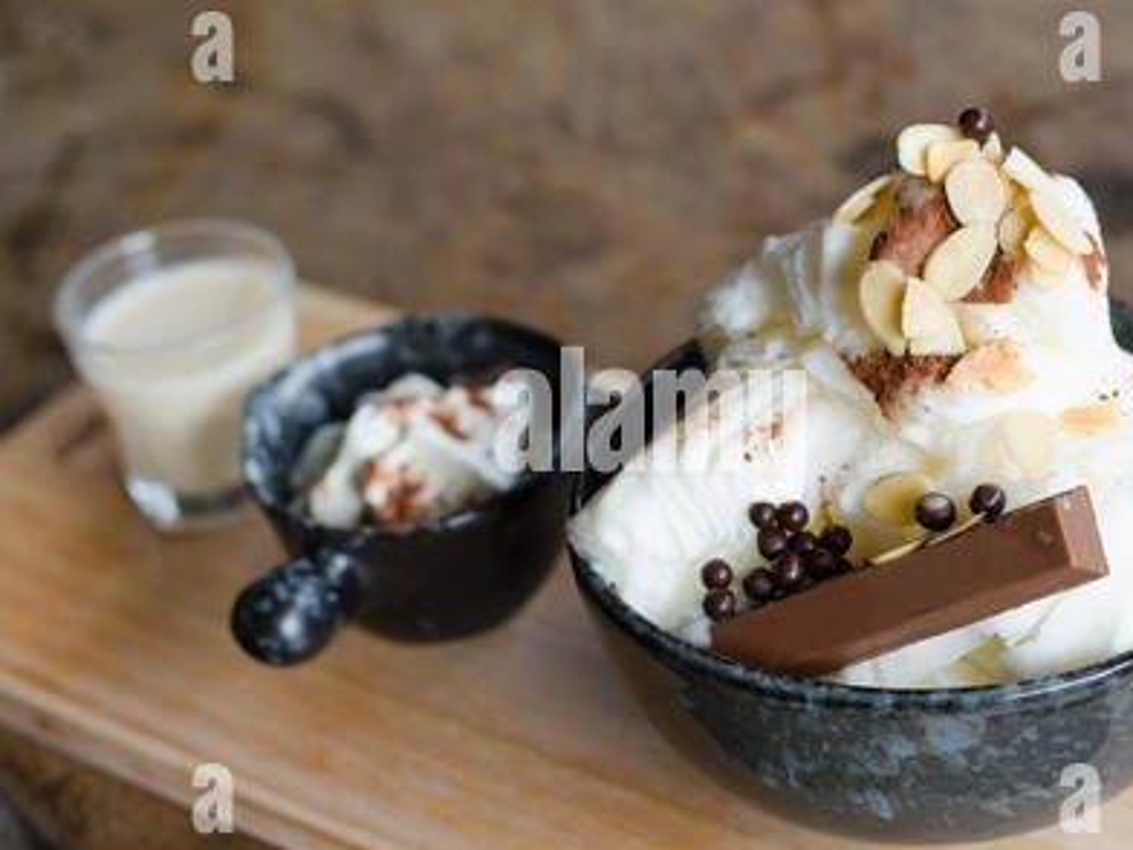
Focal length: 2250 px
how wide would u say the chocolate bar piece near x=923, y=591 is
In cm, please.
Roughly 1.6 cm.
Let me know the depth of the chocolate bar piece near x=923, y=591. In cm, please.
Estimated at 43.2 cm.
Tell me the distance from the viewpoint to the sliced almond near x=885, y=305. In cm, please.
Its depth is about 45.3 cm.
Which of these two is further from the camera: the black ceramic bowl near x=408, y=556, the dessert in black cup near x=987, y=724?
The black ceramic bowl is the more distant one.
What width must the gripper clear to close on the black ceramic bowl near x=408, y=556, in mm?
Probably around 81 mm.
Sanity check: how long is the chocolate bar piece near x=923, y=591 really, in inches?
I'd guess 3.0 in.
